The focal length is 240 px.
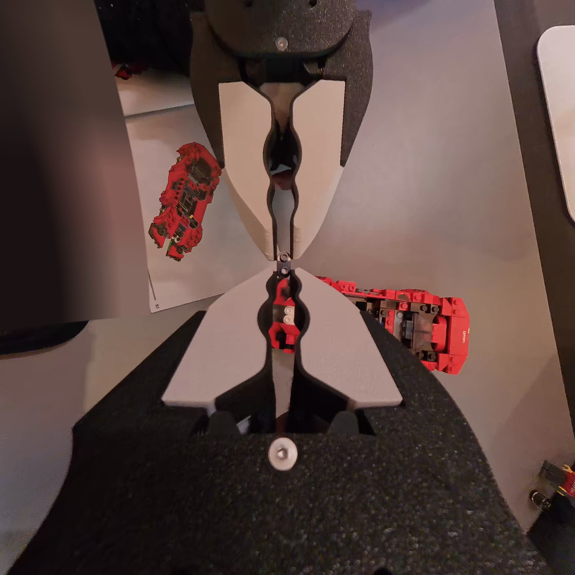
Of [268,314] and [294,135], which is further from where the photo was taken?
[294,135]

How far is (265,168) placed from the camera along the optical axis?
0.13 meters

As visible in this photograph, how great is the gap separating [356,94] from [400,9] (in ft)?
0.81

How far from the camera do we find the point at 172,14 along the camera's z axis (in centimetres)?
17.2

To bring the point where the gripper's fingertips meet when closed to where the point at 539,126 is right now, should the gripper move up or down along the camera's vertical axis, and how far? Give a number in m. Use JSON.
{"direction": "up", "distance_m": 0.161}

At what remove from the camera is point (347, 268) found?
0.23 meters

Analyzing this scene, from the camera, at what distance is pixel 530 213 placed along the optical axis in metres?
0.25

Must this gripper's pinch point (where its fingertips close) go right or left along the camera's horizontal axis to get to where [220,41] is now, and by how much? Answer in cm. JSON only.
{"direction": "left", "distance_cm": 3.1}

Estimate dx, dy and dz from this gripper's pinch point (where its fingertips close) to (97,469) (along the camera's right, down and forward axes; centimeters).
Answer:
(-3.8, 4.8, -9.3)

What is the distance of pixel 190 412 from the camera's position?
61 mm

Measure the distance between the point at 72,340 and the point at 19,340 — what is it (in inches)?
1.29

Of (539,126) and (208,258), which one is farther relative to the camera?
(539,126)

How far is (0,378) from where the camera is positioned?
20.4cm

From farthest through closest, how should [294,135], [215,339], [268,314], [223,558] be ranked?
[294,135]
[268,314]
[215,339]
[223,558]

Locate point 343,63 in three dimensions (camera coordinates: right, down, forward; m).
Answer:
(0.028, -0.112, 0.121)

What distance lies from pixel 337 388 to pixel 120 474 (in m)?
0.05

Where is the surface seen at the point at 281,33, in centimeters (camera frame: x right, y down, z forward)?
(-0.3, -12.2, 11.6)

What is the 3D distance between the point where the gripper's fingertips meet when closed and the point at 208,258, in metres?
0.11

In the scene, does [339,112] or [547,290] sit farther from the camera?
[547,290]

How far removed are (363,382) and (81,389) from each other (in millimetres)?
251

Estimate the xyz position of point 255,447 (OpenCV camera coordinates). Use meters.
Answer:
(-0.007, 0.034, 0.051)

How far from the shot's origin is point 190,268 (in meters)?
0.22

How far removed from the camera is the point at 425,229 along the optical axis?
0.24 m

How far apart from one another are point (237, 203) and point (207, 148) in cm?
13.7

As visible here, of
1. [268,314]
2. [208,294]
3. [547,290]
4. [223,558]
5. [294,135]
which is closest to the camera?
[223,558]

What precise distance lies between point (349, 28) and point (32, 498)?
392 mm

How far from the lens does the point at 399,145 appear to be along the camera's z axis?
24.4 cm
